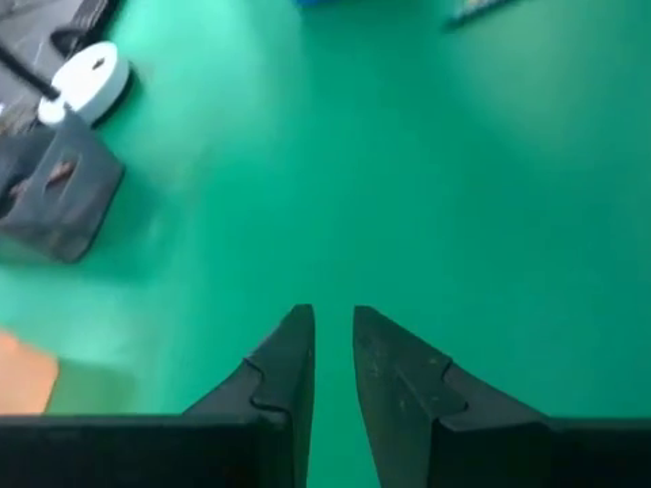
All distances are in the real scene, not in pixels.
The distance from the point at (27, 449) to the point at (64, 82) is 0.611 m.
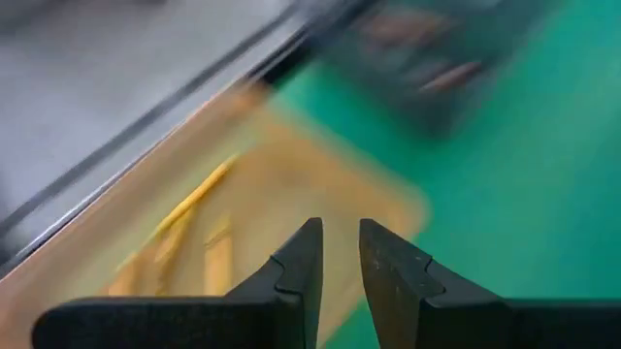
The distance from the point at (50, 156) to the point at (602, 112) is 1.938 m.
